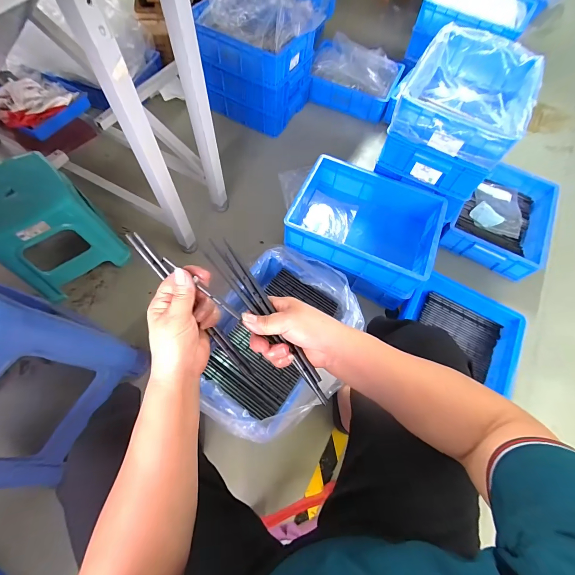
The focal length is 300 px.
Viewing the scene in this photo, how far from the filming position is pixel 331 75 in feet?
4.459

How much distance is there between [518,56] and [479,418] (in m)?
1.185

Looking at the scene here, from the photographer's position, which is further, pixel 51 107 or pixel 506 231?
pixel 506 231

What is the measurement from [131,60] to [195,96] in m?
0.827

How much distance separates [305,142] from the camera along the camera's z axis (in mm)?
1348

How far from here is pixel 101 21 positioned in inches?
17.83

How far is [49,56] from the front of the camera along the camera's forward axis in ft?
3.610

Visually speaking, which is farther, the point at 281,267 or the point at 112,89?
the point at 281,267

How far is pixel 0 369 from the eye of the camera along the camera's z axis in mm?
472

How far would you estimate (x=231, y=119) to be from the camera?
4.476 ft

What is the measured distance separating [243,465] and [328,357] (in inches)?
22.62

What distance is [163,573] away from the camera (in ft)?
0.892

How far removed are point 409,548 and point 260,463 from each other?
0.596 meters

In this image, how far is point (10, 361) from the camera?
1.578 ft

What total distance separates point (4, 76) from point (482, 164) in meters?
1.542

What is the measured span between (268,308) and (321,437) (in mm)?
565

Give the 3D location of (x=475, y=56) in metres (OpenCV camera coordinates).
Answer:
(0.617, -0.756, 0.979)

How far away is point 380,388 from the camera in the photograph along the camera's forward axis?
13.70 inches

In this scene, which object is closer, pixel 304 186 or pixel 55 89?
pixel 304 186

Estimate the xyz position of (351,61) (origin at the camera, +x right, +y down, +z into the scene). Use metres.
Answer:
(0.284, -0.997, 1.321)

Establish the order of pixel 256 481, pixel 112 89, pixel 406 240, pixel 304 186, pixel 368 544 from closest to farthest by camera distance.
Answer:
pixel 368 544 → pixel 112 89 → pixel 256 481 → pixel 304 186 → pixel 406 240

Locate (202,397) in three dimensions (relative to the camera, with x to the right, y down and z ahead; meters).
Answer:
(-0.205, 0.264, 0.715)

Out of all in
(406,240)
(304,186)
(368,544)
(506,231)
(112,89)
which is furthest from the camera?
(506,231)
